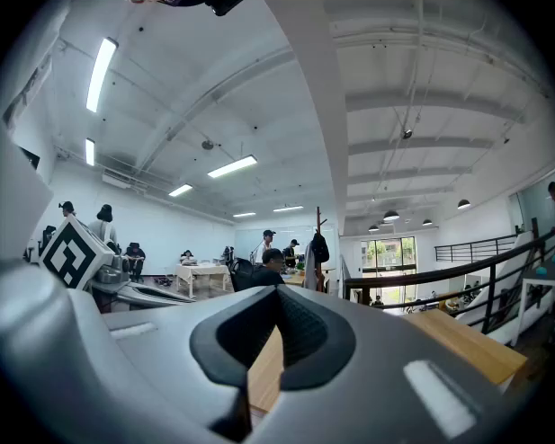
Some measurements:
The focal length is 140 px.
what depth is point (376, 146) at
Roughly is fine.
Approximately 2.7 m.
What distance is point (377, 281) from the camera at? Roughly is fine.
Close to 0.9 m.
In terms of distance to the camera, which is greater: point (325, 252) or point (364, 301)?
Point (325, 252) is deeper.
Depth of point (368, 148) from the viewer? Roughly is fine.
Depth: 2.8 m.
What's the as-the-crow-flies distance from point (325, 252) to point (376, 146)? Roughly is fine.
Roughly 3.3 m.
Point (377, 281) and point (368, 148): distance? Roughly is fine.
I get 3.3 m.
